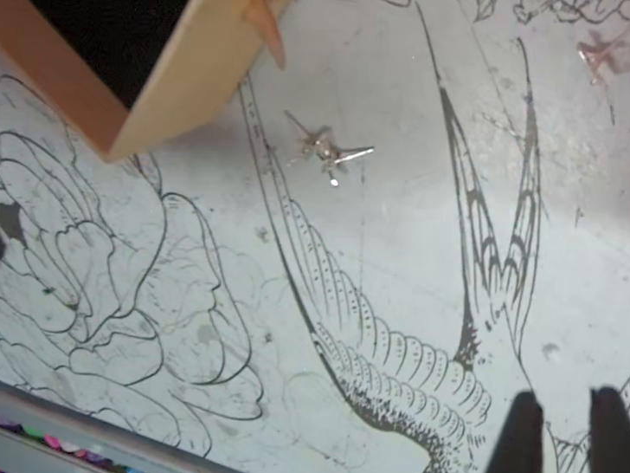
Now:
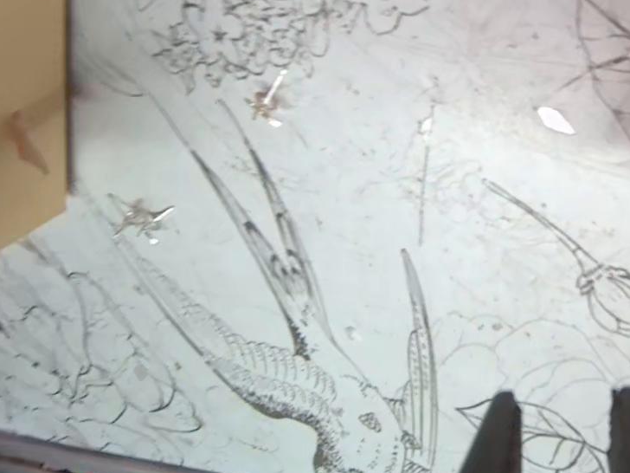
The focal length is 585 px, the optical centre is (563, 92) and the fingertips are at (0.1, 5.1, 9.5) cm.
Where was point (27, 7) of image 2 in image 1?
out of view
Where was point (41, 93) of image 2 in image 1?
out of view
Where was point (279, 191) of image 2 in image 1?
[544, 164]
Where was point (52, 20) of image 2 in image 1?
out of view
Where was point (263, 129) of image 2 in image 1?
[562, 87]
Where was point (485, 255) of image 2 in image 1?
out of view
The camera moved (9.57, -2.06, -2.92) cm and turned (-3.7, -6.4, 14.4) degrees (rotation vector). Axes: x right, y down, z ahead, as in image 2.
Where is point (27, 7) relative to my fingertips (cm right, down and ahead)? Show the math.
Same point in image 1: out of view, so can't triangulate
Estimated depth ≈ 14.9 cm
Right of the camera ≈ -13.7 cm
Down from the camera ≈ -2.0 cm
Offset = (right, down, depth) - fingertips = (-13.7, -2.0, 14.9) - (0.1, 5.1, 9.5) = (-13.8, -7.1, 5.4) cm
Would the fingertips close on that exact spot? no
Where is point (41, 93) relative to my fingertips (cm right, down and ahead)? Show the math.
Same point in image 1: out of view, so can't triangulate
Estimated depth ≈ 16.5 cm
Right of the camera = (x - centre x) · depth / focal length = (41 - 563) · 16.5 / 585 = -14.7 cm
Down from the camera = (y - centre y) · depth / focal length = (93 - 92) · 16.5 / 585 = 0.0 cm
Offset = (right, down, depth) - fingertips = (-14.7, 0.0, 16.5) - (0.1, 5.1, 9.5) = (-14.8, -5.1, 7.0) cm
Would the fingertips close on that exact spot? no
